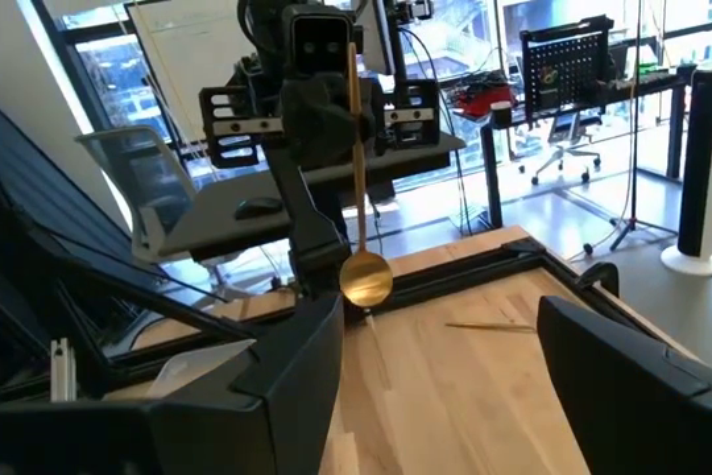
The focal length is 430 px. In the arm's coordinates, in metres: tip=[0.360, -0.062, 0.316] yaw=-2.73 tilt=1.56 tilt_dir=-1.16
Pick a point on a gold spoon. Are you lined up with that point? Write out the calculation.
Gold spoon: pixel (367, 271)
Where the gripper would land if it went straight down: below the picture
Gap right in the picture ≈ -0.056 m
Gap up in the picture ≈ 0.182 m
Picture right, in the arm's axes = (cos(yaw), sin(yaw)) = (cos(-2.73), sin(-2.73)) = (-0.916, -0.400)
Picture up, in the arm's axes = (-sin(yaw), cos(yaw)) = (0.400, -0.916)
Move = gap right * picture right + gap up * picture up = -0.056 * (-0.916, -0.400) + 0.182 * (0.400, -0.916) = (0.124, -0.144) m
Target = tip + move = (0.360, -0.062) + (0.124, -0.144) = (0.484, -0.206) m
Distance to move = sqrt(0.124^2 + (-0.144)^2) = 0.190 m
Lined up (within 0.02 m)? 0.190 >= 0.02, so no
